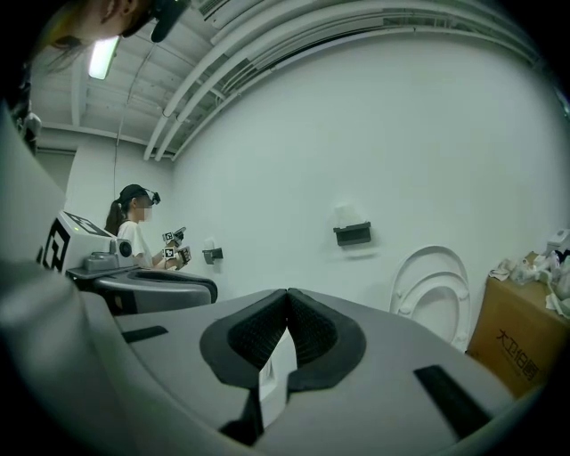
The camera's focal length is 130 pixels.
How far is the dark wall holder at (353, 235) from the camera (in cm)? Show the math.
Physical size ≈ 16.5 cm
Edges: (336, 238), (370, 231)
Size in pixels = sqrt((370 - 336)^2 + (238 - 231)^2) = 35 px
Depth = focal length * physical size / size in pixels = 130 * 16.5 / 35 = 61.3 cm
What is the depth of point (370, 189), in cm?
58.5
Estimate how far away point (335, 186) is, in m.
0.661
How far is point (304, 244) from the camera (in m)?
0.750
